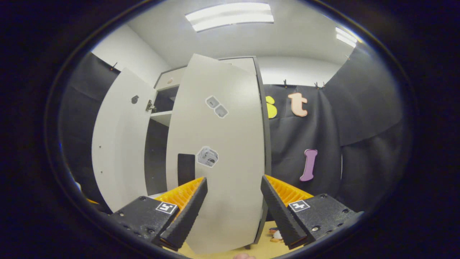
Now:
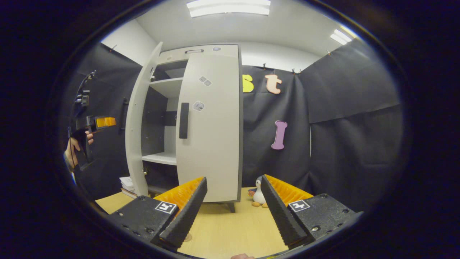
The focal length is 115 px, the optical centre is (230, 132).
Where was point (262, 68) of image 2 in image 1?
[284, 86]
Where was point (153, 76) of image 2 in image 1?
[153, 106]
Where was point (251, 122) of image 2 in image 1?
[278, 153]
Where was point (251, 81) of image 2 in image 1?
[273, 104]
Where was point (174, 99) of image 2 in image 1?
hidden
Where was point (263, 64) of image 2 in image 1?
[284, 81]
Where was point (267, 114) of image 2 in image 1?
[295, 142]
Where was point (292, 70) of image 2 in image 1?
[315, 84]
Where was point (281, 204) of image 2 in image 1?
on the gripper
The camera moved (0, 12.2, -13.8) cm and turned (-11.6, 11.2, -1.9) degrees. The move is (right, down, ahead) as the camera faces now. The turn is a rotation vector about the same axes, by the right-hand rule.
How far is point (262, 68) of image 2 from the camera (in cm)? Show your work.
In image 1: (284, 86)
Lens distortion: too large to triangulate
Depth by eye ≈ 106.0 cm
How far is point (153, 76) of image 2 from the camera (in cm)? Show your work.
In image 1: (153, 106)
Lens distortion: too large to triangulate
Depth by eye ≈ 46.1 cm
